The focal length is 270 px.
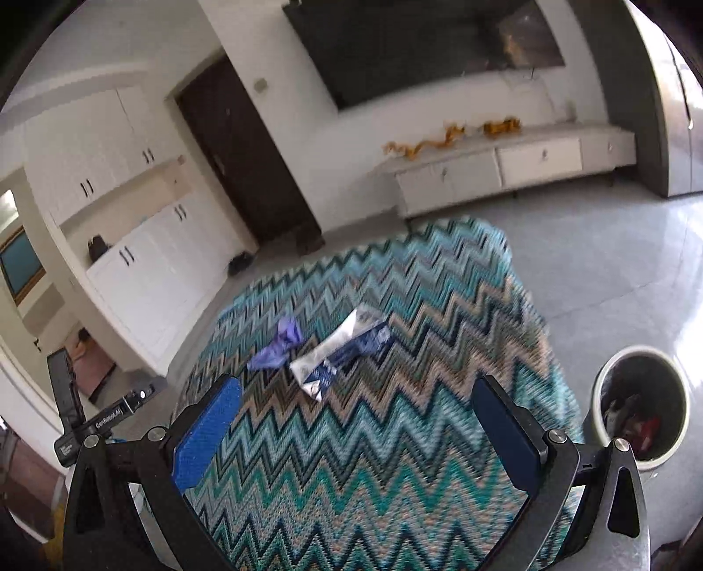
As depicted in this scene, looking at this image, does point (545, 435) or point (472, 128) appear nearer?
point (545, 435)

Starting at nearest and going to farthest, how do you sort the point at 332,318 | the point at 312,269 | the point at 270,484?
the point at 270,484, the point at 332,318, the point at 312,269

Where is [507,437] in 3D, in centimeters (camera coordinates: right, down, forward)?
(5.0, 4.6, 7.1)

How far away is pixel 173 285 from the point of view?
1844 mm

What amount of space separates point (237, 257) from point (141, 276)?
43.44 inches

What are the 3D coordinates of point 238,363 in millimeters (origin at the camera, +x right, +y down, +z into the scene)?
(-209, 115, 440)

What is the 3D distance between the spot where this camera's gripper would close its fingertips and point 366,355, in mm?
215

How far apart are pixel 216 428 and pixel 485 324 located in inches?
11.59

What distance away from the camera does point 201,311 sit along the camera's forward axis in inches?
82.78

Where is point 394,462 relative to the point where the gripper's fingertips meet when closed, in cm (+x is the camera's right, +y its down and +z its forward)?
(3.4, 11.6, 8.9)

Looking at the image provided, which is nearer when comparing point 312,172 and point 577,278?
point 577,278

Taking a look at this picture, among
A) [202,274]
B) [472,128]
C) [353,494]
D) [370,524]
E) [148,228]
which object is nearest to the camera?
[370,524]

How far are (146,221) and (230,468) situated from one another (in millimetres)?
2210

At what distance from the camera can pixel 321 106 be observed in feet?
4.468

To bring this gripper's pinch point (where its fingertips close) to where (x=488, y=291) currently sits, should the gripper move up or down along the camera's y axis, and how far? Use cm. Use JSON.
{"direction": "up", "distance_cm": 4.6}

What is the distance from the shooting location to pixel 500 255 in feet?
1.232

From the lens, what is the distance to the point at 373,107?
1329mm

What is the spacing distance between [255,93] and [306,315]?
5.703ft

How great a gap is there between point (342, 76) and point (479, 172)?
96.3 cm

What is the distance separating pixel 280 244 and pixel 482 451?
255.3 cm

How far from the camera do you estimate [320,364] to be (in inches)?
12.20

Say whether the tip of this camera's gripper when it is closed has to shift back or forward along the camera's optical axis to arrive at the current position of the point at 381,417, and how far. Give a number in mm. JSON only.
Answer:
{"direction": "forward", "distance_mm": 136}

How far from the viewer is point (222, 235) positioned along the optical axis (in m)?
2.473

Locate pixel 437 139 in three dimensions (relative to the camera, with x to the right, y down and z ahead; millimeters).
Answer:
(496, -972, 1403)

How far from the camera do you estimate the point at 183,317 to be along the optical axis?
190.1cm

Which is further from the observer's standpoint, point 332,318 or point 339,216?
point 339,216

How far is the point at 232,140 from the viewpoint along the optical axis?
6.824 feet
